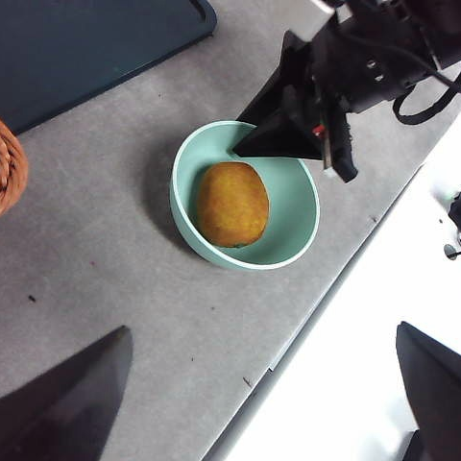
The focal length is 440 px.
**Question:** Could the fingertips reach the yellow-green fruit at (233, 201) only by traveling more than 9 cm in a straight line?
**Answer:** yes

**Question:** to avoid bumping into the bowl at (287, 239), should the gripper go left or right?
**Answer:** left

